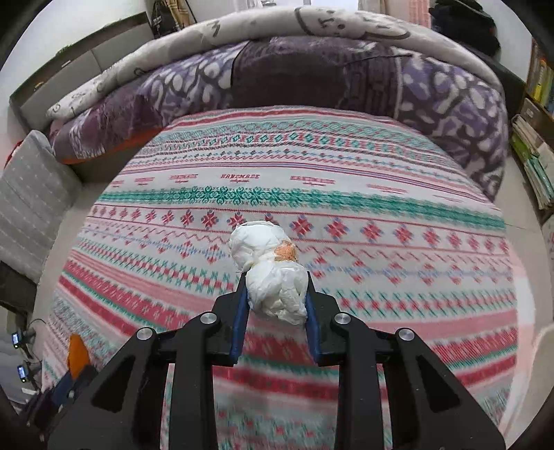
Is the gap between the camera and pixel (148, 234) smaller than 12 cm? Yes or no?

No

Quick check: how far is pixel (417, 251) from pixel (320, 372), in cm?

About 11.9 cm

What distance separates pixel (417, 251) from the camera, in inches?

About 5.7 in

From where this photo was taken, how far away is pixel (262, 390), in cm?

About 11.8 cm

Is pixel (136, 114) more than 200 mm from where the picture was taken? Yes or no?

Yes

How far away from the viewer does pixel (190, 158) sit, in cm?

About 24.6 cm

